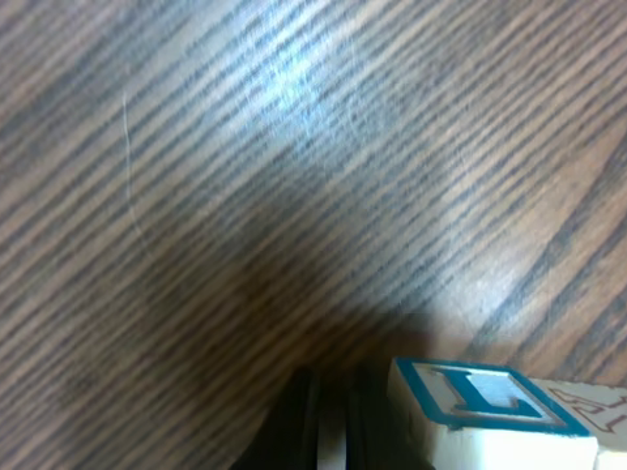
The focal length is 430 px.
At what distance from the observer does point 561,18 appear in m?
0.091

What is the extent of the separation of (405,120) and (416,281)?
1.41 inches

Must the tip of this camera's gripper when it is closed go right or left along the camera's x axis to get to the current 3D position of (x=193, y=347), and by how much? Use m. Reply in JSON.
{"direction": "left", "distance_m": 0.029}

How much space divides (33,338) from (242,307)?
1.82 inches

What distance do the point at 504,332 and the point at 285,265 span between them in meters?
0.053

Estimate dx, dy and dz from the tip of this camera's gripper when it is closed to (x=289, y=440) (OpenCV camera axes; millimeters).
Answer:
(-6, -3, -32)

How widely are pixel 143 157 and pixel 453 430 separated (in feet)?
0.261

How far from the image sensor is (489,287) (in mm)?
96

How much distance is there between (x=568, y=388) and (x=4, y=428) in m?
0.128

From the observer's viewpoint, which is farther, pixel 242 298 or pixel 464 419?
pixel 242 298

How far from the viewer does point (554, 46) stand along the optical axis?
9.1 cm

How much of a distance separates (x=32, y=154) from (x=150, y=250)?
32mm

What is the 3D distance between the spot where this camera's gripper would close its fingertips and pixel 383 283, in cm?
2.7

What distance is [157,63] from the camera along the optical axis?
0.090 metres

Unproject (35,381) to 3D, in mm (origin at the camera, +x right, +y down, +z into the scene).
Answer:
(-62, 33, 95)

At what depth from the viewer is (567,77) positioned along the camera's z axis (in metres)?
0.092

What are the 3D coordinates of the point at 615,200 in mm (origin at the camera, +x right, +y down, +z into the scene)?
(70, -8, 95)

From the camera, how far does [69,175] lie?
91 millimetres

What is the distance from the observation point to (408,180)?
93 mm

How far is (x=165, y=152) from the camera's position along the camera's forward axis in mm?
92

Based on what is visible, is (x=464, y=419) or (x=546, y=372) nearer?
(x=464, y=419)

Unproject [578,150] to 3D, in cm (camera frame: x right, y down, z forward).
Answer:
(6.0, -1.9, 9.4)

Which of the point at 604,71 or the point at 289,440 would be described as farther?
the point at 604,71

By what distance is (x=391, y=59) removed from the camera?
91mm
